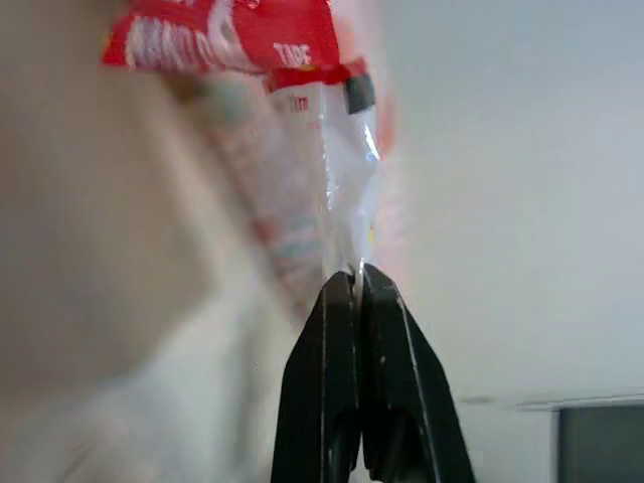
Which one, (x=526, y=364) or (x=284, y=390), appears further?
(x=526, y=364)

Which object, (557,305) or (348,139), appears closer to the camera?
(348,139)

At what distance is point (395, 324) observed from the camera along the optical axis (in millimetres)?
78

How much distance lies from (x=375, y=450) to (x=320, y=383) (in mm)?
16

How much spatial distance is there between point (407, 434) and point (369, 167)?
2.74 inches

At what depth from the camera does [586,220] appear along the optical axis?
84.4cm

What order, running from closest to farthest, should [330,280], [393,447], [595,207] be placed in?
[393,447] < [330,280] < [595,207]

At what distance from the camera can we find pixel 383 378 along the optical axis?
69 millimetres

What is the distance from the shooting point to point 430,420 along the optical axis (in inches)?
2.50

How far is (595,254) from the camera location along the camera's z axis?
0.857 metres

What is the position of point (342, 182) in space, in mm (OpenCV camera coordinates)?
(5, -15, 110)

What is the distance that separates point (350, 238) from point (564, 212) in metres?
0.888

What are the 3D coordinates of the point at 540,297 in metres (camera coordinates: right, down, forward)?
(0.475, 0.128, 0.888)

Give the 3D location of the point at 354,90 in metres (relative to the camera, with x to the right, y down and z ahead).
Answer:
(0.008, -0.040, 0.109)

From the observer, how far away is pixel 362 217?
0.357 ft

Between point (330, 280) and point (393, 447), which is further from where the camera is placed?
point (330, 280)

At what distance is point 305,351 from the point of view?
0.241 ft

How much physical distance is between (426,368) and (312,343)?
21 mm

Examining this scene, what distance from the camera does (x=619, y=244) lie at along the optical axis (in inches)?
33.49

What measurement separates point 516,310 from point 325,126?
0.918 metres

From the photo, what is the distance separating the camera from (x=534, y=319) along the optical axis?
2.968 feet

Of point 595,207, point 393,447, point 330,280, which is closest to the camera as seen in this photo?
point 393,447
